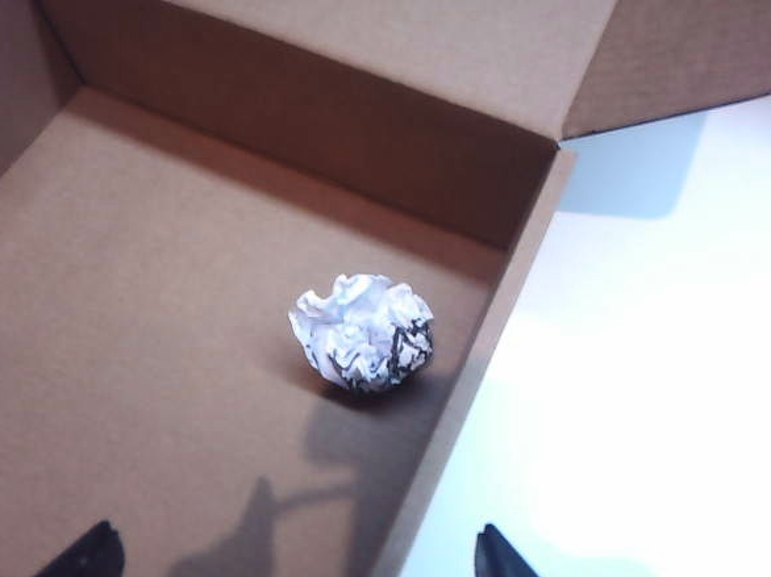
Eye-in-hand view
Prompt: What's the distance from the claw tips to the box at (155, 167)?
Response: It measures 18.7 cm.

